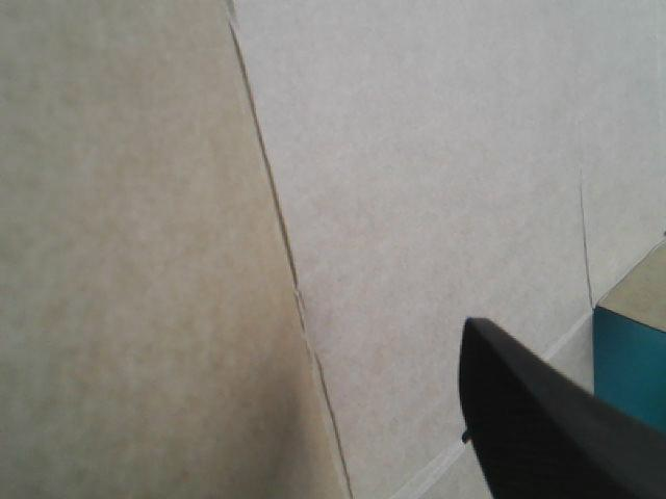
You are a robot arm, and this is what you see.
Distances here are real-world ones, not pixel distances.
[INFO] distance point (337, 61) to point (547, 368): 11.1 centimeters
[INFO] line length point (511, 68) to point (507, 32): 1.5 centimeters
[INFO] point (425, 159) ↔ point (565, 20) distance: 11.9 centimeters
[INFO] measured depth of point (507, 32): 21.9 centimeters
[INFO] distance from camera to point (337, 61): 16.3 centimeters
[INFO] point (516, 41) depth (from camera): 22.5 centimeters
[INFO] point (565, 20) camera distance: 24.9 centimeters
[INFO] point (425, 159) camera distance: 19.5 centimeters
